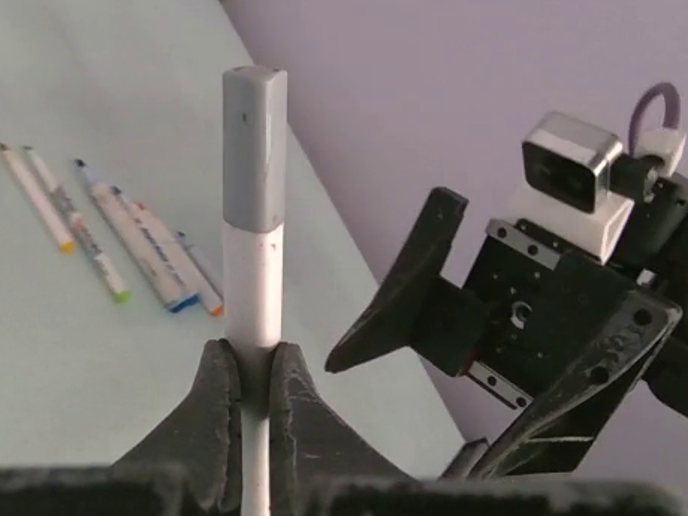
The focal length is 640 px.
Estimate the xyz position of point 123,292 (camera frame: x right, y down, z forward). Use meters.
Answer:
(-0.156, 0.024, 0.439)

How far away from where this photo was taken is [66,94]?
50.8cm

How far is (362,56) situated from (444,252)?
53.6cm

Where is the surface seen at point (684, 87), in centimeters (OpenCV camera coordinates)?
(35.3, -17.8, 72.1)

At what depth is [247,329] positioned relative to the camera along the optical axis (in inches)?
5.25

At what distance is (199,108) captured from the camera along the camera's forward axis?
67.8cm

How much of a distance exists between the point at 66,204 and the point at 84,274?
5.4 cm

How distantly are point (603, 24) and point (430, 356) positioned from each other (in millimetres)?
521

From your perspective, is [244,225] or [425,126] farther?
[425,126]

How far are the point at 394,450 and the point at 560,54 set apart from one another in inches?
18.79

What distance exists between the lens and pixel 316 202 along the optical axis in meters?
0.800

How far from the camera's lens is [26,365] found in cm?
35.5

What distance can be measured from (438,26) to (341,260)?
31.0 cm

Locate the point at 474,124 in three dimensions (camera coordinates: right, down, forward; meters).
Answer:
(0.154, -0.160, 0.805)

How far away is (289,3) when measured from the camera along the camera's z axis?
879 millimetres

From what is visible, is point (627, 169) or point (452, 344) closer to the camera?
point (627, 169)

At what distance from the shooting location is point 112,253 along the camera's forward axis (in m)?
0.460

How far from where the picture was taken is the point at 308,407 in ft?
0.335

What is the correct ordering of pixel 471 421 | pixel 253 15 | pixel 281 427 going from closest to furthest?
pixel 281 427, pixel 471 421, pixel 253 15

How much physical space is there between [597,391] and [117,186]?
0.376 m

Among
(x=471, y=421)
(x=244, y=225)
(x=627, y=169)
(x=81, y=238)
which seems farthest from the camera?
(x=471, y=421)

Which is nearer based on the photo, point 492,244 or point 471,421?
point 492,244

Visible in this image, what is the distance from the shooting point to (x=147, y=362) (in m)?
0.435
